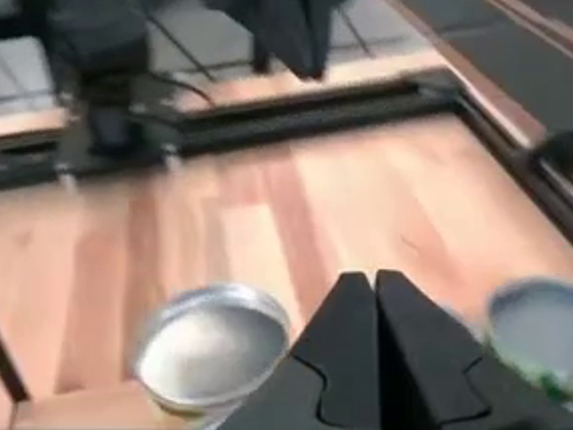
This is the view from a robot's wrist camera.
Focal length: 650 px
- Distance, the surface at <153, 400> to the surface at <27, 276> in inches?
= 14
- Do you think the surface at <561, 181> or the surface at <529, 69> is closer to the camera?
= surface at <561, 181>
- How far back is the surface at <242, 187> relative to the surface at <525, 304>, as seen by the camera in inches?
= 12
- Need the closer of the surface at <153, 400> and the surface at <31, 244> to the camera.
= surface at <153, 400>
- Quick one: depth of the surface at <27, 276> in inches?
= 22
